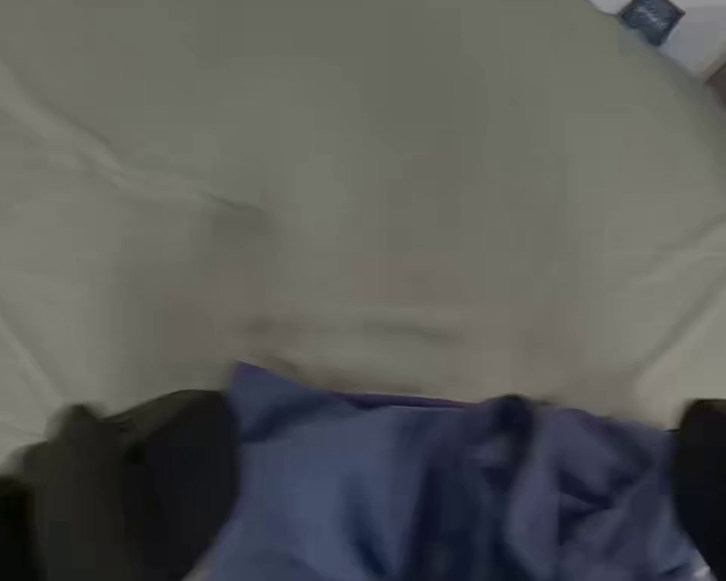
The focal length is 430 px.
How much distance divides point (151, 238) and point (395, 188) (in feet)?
0.63

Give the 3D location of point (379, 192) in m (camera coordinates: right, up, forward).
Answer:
(0.012, 0.078, 0.338)

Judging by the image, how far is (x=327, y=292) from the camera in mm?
295

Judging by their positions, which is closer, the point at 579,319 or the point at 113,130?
the point at 113,130

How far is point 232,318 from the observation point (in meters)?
0.27

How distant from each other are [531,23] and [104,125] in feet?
2.10

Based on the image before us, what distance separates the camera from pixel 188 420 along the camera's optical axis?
84 mm

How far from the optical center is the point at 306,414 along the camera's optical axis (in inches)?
9.63

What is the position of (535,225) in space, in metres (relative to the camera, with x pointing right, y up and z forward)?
(0.164, 0.060, 0.384)

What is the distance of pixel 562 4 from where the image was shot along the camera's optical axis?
0.67m

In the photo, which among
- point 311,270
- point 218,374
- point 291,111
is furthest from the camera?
point 291,111

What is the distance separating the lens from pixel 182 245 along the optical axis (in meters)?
0.27

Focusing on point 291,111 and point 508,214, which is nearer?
point 291,111

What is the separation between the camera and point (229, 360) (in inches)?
10.15

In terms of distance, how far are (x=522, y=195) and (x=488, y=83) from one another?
161mm

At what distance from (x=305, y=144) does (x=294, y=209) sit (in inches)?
2.41

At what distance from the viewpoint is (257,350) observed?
0.872 feet

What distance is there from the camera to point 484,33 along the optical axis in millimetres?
494

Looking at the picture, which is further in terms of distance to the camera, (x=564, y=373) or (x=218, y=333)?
(x=564, y=373)

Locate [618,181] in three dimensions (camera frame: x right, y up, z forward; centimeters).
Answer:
(32.2, 13.2, 46.6)

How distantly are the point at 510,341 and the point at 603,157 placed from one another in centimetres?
32.1

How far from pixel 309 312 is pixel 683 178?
2.036 feet

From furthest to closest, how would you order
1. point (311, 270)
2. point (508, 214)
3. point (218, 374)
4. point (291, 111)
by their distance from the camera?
point (508, 214), point (291, 111), point (311, 270), point (218, 374)
